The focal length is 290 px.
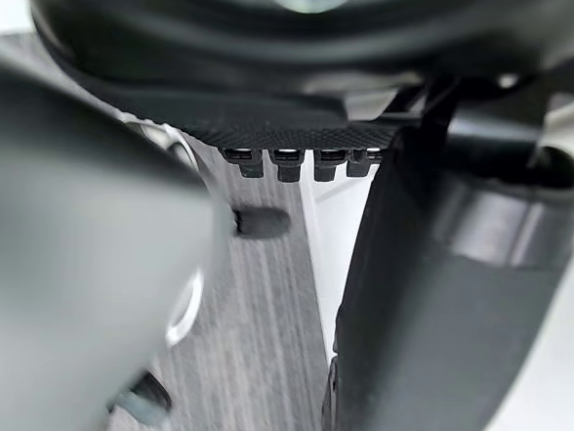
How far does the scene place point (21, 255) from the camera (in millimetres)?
83

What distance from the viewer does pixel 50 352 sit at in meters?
0.095

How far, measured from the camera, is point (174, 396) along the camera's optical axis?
0.562 m

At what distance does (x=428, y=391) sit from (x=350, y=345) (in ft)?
0.055

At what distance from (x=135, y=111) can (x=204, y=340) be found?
0.592m

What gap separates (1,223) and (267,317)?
55.9cm

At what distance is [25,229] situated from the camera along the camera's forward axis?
8.3 centimetres

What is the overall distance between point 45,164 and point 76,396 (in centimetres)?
8.7

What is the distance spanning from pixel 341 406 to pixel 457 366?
35mm

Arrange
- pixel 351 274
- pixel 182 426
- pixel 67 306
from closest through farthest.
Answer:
pixel 351 274, pixel 67 306, pixel 182 426

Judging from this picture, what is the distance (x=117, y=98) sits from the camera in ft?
0.189

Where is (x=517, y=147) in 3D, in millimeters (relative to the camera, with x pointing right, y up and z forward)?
(35, 10, 42)

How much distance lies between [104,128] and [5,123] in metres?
0.028

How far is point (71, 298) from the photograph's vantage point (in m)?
0.096

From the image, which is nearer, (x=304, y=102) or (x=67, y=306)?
(x=304, y=102)

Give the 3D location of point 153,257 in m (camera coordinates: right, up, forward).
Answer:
(-0.053, -0.017, 0.120)

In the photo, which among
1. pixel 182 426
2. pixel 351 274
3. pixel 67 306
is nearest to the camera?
pixel 351 274

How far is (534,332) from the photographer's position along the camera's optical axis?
0.042m

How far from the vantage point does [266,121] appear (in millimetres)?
63

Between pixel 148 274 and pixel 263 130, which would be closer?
pixel 263 130

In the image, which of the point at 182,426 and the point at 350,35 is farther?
the point at 182,426

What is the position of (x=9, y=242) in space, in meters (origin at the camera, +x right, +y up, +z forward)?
(-0.073, -0.007, 0.080)

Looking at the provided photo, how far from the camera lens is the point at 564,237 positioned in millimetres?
37
